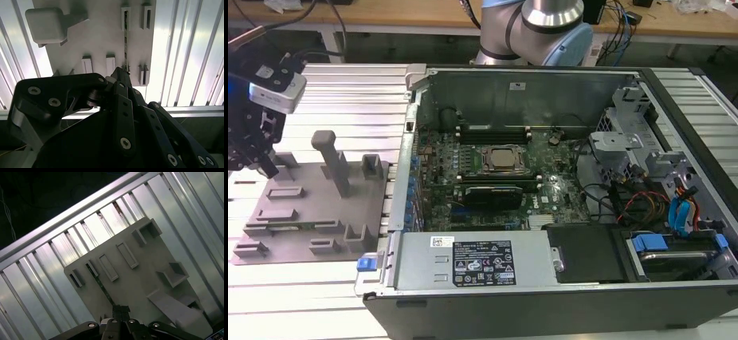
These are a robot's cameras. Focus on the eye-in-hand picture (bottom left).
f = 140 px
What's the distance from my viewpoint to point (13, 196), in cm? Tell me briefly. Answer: The depth of point (13, 196) is 111.2 cm.
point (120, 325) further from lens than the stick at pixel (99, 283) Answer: No
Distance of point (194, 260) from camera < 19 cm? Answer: No
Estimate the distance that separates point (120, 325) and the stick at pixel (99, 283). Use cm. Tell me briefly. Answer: Point (120, 325) and the stick at pixel (99, 283) are 17.2 cm apart.
